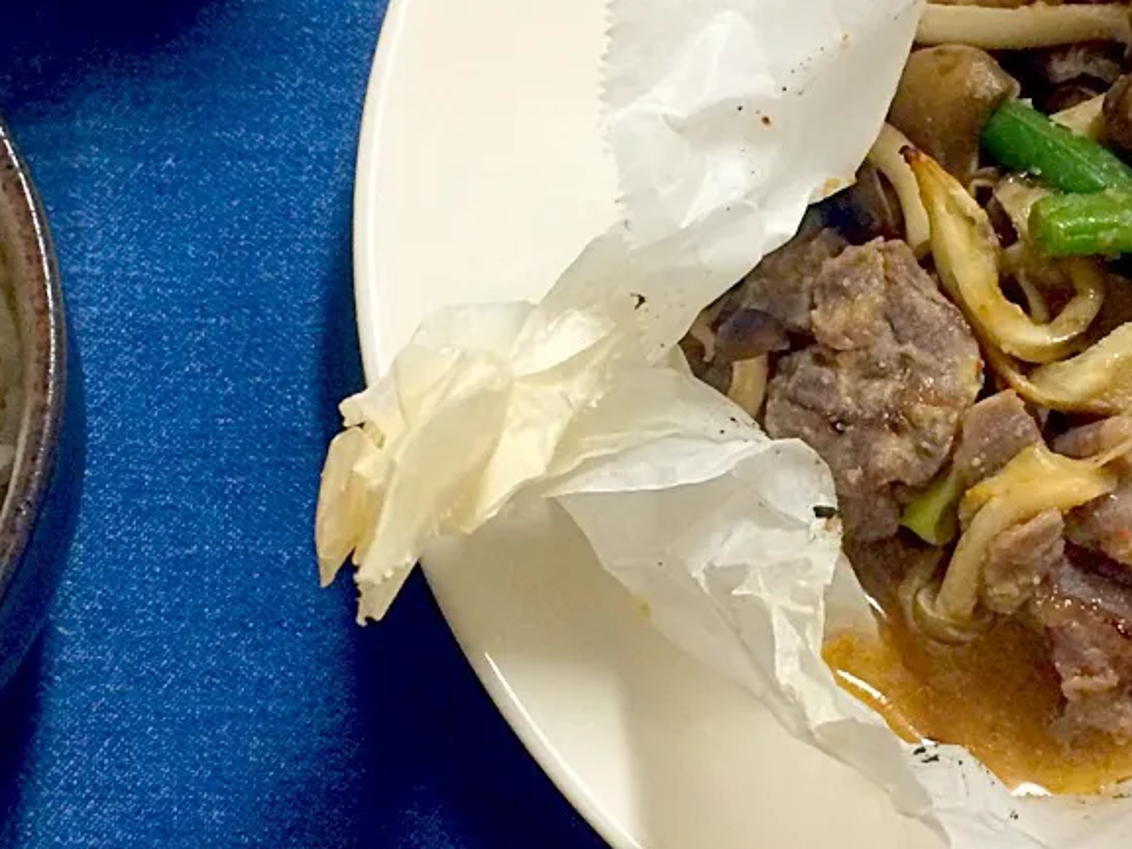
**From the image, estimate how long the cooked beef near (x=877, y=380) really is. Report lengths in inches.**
1.7

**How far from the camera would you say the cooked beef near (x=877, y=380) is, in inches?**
16.4

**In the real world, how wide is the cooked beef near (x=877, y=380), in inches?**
1.1

